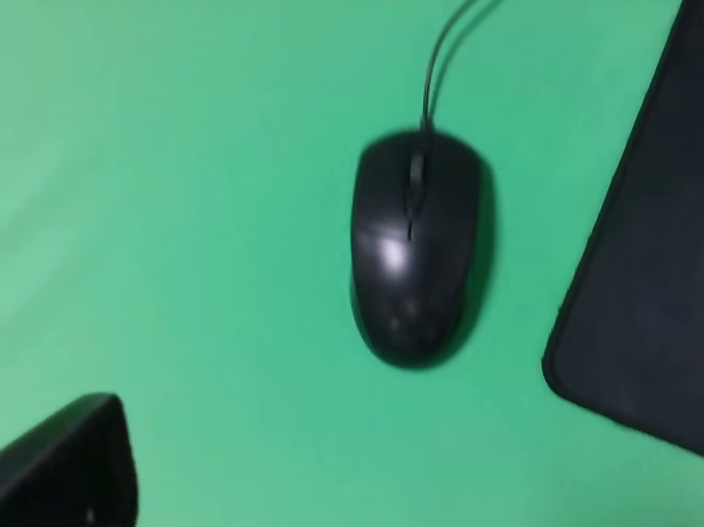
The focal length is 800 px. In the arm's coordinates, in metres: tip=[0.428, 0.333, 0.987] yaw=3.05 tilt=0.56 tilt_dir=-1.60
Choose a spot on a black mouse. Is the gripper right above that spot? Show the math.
Black mouse: pixel (418, 185)
Going straight down, the gripper lands at: (461, 392)
Error right in the image ≈ -0.017 m
Error up in the image ≈ 0.091 m
Image right, in the arm's axes = (cos(yaw), sin(yaw)) = (cos(3.05), sin(3.05)) = (-0.996, 0.091)
Image up, in the arm's axes = (-sin(yaw), cos(yaw)) = (-0.091, -0.996)
Move = error right × image right + error up × image up = -0.017 × (-0.996, 0.091) + 0.091 × (-0.091, -0.996) = (0.009, -0.092) m
Target = tip + move = (0.428, 0.333) + (0.009, -0.092) = (0.437, 0.241) m
Length of the move = √(0.009² + (-0.092)²) = 0.092 m
Lined up (within 0.02 m)? 0.092 ≥ 0.02, so no
